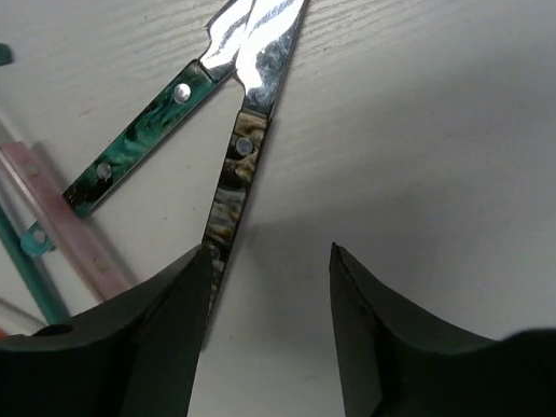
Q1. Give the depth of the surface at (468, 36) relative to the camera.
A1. Its depth is about 14.0 centimetres.

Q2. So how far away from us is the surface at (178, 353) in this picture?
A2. The surface at (178, 353) sits about 10.4 centimetres away.

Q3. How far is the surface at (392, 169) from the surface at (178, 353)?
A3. Around 10.0 centimetres, point to point.

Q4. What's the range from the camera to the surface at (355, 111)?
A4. The camera is 15.3 centimetres from the surface at (355, 111).

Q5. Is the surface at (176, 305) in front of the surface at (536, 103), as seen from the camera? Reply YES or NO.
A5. YES.

